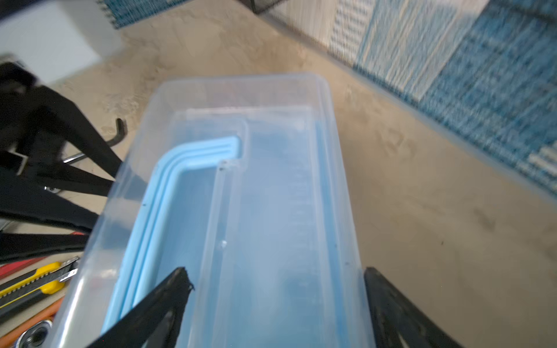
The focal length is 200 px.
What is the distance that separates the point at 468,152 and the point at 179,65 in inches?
19.37

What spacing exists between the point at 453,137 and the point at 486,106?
0.047 m

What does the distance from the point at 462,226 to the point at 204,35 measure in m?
0.541

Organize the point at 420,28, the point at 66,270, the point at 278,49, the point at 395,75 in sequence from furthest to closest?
the point at 278,49
the point at 395,75
the point at 420,28
the point at 66,270

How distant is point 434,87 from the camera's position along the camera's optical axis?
0.947ft

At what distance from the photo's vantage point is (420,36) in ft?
0.895

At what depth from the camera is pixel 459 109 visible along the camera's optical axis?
0.277 meters

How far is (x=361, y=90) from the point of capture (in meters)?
0.320

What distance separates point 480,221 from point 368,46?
0.940 feet

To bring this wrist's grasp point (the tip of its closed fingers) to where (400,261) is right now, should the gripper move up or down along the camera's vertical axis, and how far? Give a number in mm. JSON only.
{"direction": "down", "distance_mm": 35}

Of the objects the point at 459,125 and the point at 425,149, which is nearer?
the point at 425,149

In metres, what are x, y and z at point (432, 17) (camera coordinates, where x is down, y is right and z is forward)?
(-0.186, 0.203, 0.253)

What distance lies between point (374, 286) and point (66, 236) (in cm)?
17.6

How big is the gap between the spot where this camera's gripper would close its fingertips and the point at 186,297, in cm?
4.2

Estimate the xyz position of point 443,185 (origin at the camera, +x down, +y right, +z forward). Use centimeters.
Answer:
(1.6, 20.2, 23.5)

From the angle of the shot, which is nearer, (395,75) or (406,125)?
(406,125)

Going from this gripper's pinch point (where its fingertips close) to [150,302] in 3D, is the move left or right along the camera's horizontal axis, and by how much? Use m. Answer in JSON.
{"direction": "left", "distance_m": 0.045}

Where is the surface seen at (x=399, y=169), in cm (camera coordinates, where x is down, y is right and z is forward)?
(-0.3, 15.6, 24.9)

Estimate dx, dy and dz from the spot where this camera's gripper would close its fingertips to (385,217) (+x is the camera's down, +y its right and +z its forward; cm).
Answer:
(-0.2, 12.5, 12.6)

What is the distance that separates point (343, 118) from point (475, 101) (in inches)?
6.60

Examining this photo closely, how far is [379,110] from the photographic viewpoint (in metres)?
0.299

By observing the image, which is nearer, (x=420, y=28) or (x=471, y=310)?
(x=471, y=310)

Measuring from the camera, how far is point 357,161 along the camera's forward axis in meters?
0.257

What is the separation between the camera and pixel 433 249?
0.665 ft

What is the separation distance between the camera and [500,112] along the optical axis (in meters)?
0.245

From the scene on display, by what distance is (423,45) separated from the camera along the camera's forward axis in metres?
0.274

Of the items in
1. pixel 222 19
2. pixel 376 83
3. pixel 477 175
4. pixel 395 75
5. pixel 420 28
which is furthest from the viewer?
pixel 222 19
